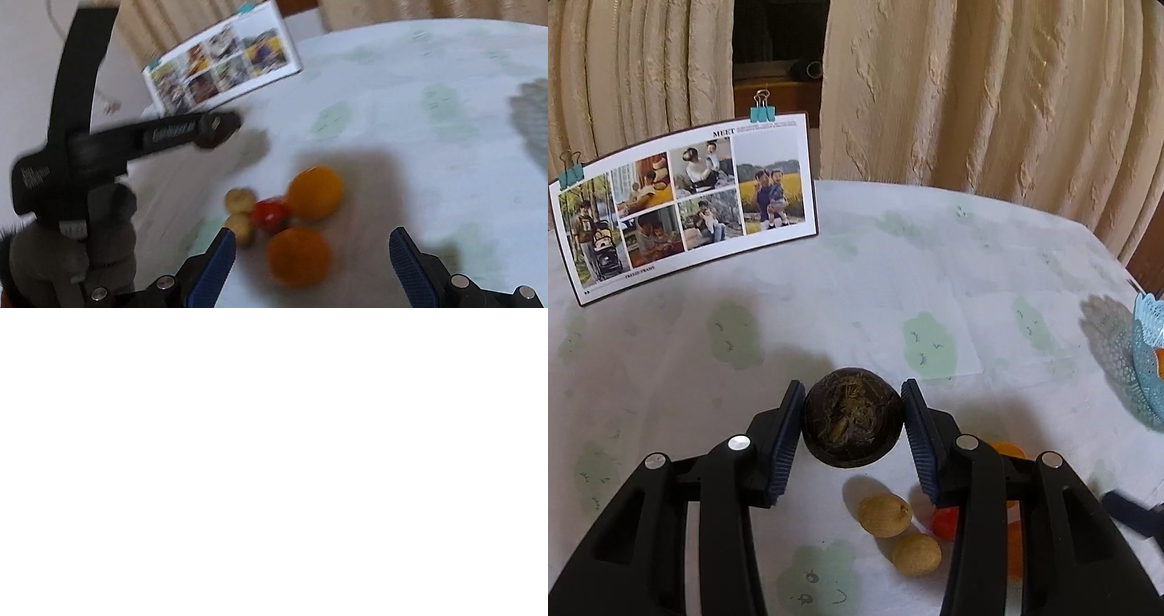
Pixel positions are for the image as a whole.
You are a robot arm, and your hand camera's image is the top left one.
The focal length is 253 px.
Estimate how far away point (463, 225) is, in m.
0.140
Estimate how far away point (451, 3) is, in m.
0.448
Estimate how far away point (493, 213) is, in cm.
13.6
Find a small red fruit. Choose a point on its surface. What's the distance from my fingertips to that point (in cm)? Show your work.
Where the fingertips would meet: at (312, 236), depth ≈ 12.9 cm
Small red fruit: at (271, 214), depth ≈ 17.7 cm
Ahead = object depth - fingertip depth = 17.7 - 12.9 = 4.8 cm
Right of the fingertips ≈ -2.9 cm
Down from the fingertips ≈ -0.2 cm
Straight-line distance = √(ahead² + right² + down²) = √(4.8² + (-2.9)² + (-0.2)²) = 5.6 cm
